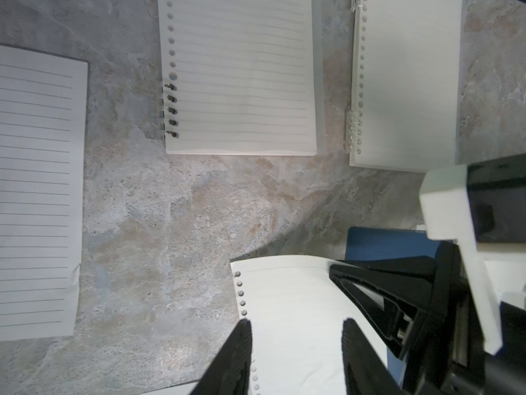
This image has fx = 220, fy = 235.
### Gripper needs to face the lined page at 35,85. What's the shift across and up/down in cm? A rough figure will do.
left: 21 and up: 9

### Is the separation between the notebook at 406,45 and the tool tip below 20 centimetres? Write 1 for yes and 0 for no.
0

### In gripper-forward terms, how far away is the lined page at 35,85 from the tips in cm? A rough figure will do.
14

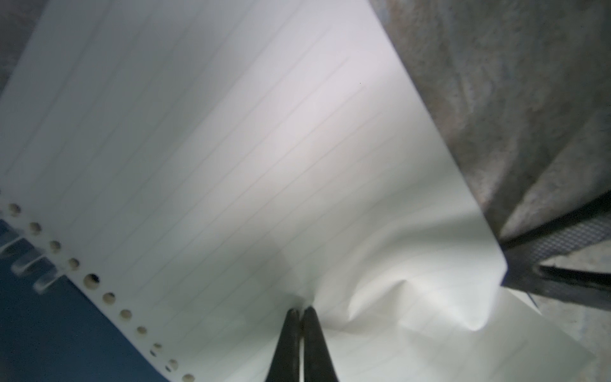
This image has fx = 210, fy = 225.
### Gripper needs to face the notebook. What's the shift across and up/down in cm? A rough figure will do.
left: 3 and up: 6

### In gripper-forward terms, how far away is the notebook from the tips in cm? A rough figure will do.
1

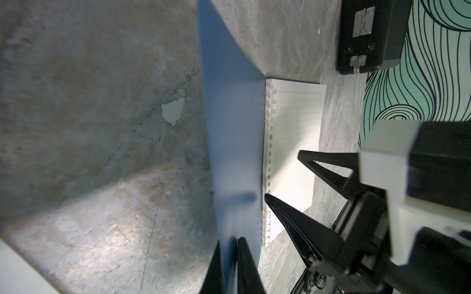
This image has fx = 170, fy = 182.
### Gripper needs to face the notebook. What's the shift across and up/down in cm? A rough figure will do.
right: 8 and up: 4

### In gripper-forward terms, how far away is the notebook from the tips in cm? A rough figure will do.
16

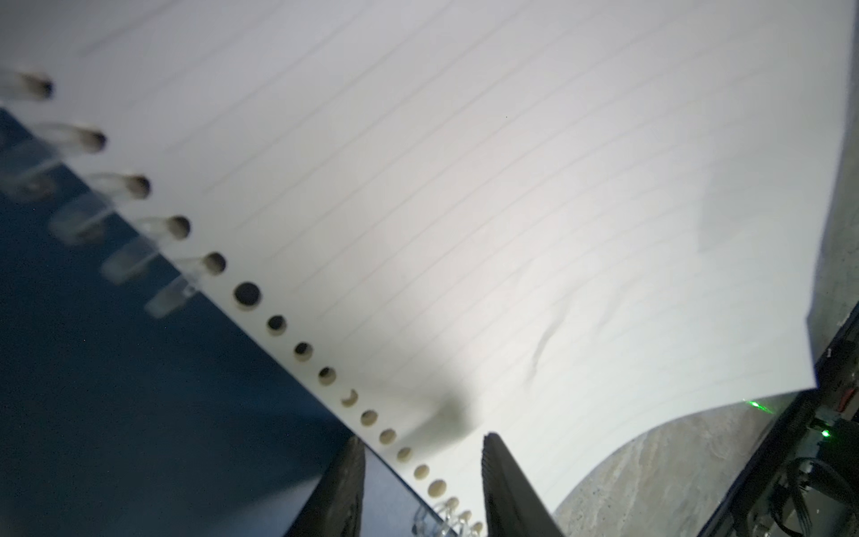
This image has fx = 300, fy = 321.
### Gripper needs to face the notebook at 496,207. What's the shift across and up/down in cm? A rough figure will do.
right: 2 and up: 7

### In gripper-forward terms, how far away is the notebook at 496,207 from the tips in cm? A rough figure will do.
2

